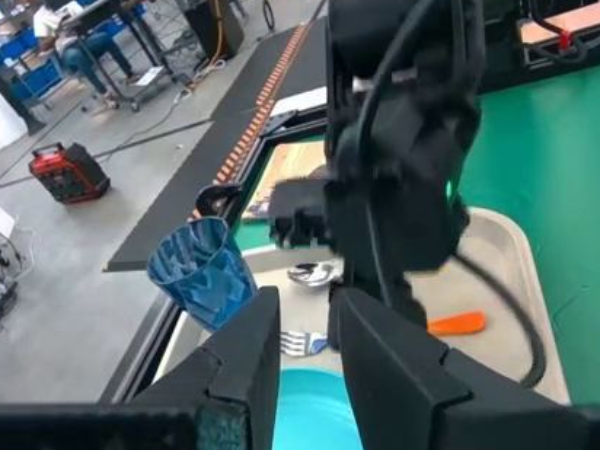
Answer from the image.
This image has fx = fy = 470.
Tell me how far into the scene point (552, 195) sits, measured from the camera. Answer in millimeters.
550

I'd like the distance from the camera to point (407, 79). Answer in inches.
10.9

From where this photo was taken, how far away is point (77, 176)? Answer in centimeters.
371.1

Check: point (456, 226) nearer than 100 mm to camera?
no

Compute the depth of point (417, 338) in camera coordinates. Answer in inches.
3.1

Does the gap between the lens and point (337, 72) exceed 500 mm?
no

